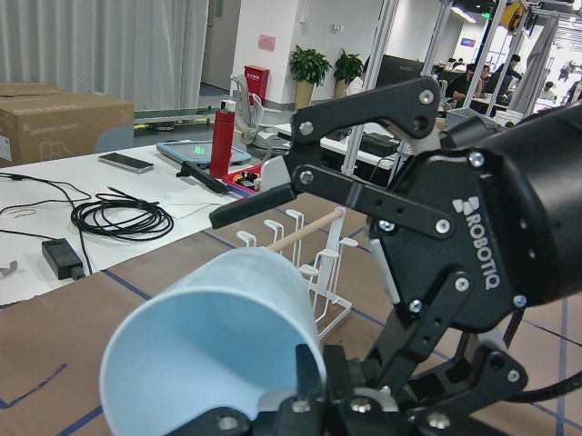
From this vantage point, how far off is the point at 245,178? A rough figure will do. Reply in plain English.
Somewhere near 136 cm.
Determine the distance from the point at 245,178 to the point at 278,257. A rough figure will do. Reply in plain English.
118 cm
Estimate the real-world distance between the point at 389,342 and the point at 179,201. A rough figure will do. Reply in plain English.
Approximately 108 cm.
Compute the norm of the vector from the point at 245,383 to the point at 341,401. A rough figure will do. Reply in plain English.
Just about 8 cm.
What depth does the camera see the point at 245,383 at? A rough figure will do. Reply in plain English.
Its depth is about 19 cm.
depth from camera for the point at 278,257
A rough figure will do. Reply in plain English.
20 cm from the camera.
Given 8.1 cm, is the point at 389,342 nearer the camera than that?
no
